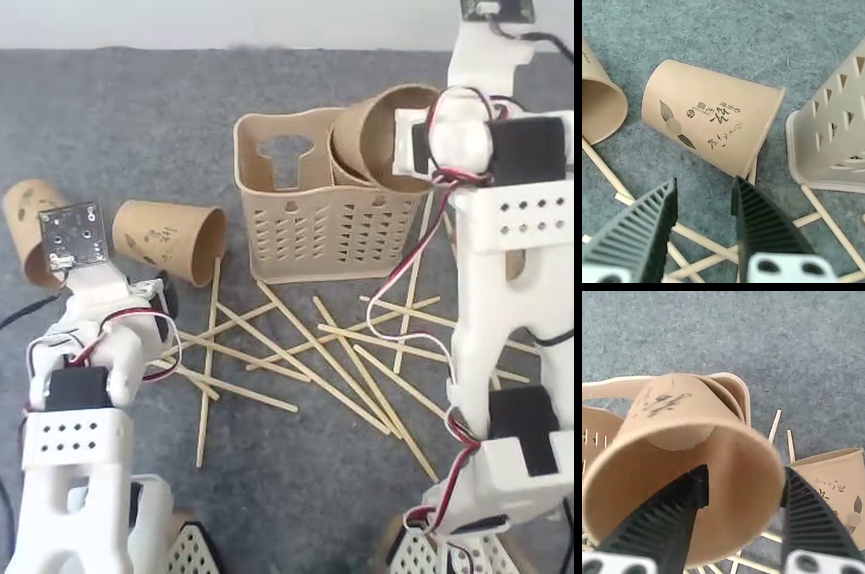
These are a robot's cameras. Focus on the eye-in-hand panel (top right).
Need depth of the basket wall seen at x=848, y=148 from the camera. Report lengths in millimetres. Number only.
159
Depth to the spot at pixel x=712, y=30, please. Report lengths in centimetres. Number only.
26.7
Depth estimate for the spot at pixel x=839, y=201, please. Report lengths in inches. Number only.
8.6
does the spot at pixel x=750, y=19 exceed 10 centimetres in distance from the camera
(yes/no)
Yes
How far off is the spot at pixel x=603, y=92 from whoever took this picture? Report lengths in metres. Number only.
0.203
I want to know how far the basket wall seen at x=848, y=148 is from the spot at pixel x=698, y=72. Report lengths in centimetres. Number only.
10.4
